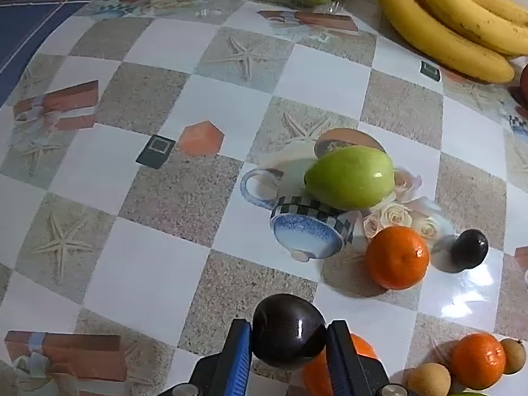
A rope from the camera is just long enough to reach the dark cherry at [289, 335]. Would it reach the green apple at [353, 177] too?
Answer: no
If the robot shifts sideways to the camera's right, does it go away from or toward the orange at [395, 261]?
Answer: toward
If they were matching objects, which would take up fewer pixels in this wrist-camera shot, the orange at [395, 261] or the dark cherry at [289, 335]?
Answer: the orange
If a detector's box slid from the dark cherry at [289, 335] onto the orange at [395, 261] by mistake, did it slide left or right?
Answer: right
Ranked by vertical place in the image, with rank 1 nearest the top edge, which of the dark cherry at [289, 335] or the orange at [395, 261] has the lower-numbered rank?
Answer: the orange
